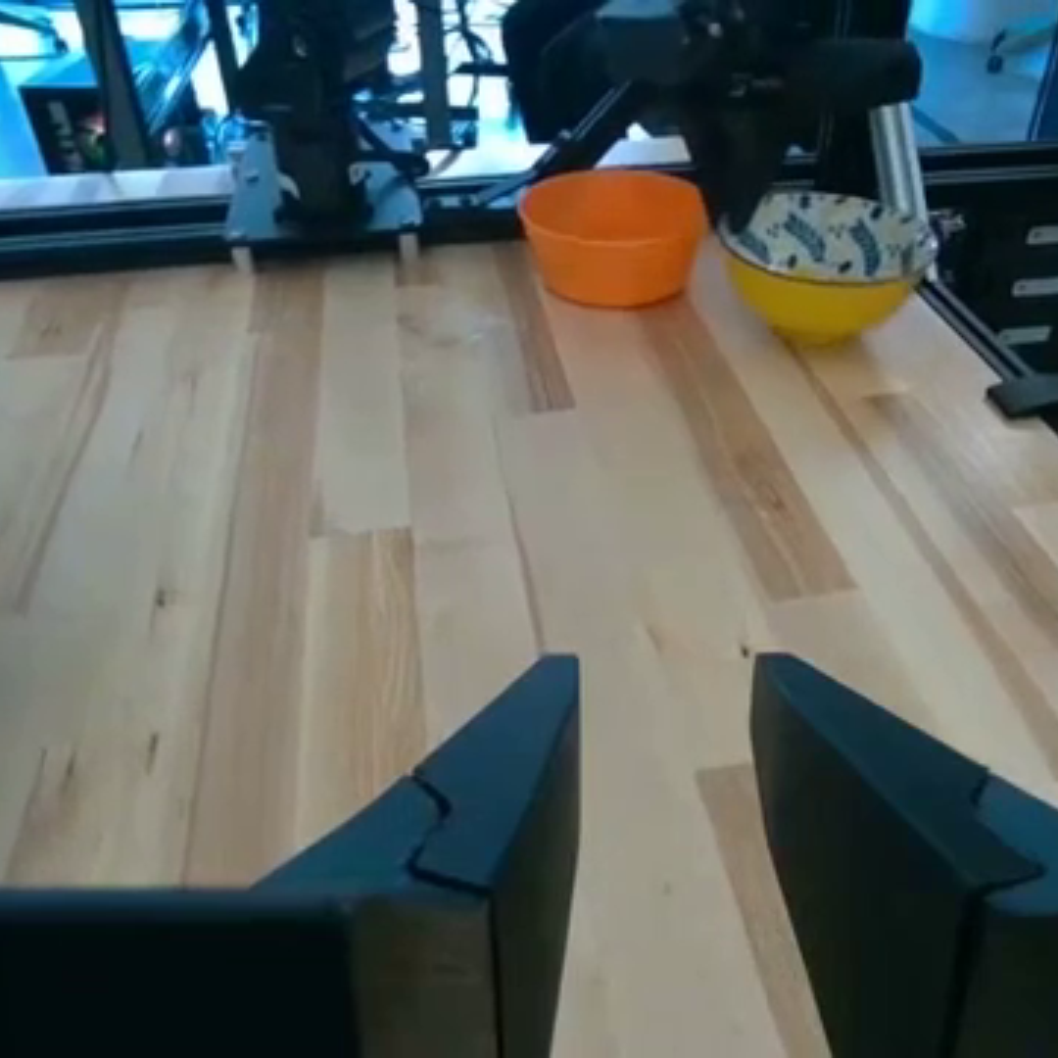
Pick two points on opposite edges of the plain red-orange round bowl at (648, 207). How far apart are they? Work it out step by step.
Real span ≈ 10.1 cm
Opposite edges: (530, 239), (700, 239)
Span in the image = 700 - 530 = 170 px
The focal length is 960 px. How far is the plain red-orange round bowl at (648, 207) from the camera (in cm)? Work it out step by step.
Distance = focal length · real span / span in the image = 960 · 10.1 / 170 = 57.0 cm
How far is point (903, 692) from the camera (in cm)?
34.5
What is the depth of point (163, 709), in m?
0.340
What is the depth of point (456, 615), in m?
0.376
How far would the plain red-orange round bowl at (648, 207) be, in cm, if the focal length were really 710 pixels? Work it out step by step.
Distance = focal length · real span / span in the image = 710 · 10.1 / 170 = 42.2 cm
